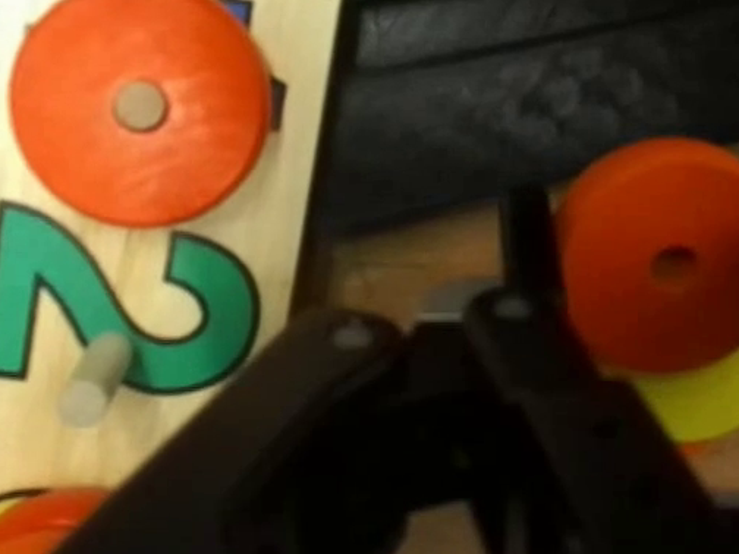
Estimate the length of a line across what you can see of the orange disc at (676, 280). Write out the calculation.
True size ≈ 3.5 cm
Opposite edges: (659, 141), (688, 369)
Size in pixels = √((688 - 659)² + (369 - 141)²) = 230 px
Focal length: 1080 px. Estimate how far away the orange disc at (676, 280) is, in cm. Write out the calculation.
Depth = focal length × true size / size in pixels = 1080 × 3.5 / 230 = 16.4 cm
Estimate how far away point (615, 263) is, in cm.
15.9
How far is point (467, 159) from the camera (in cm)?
18.6
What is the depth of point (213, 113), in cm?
15.6
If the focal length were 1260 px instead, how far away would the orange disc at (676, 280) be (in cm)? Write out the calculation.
Depth = focal length × true size / size in pixels = 1260 × 3.5 / 230 = 19.2 cm
